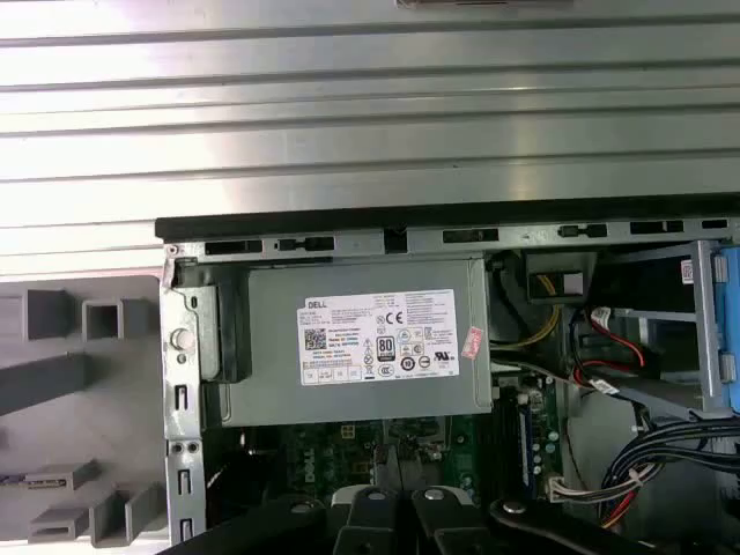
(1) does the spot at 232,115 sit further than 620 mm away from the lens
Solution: no
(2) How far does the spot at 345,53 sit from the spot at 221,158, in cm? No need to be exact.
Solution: It's about 14 cm.
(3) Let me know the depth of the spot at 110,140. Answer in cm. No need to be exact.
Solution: Close to 38 cm.
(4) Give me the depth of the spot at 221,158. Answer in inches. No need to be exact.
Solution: 15 in from the camera.
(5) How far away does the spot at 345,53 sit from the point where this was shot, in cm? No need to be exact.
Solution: About 39 cm.
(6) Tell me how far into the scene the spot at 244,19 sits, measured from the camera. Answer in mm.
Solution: 389 mm, roughly.
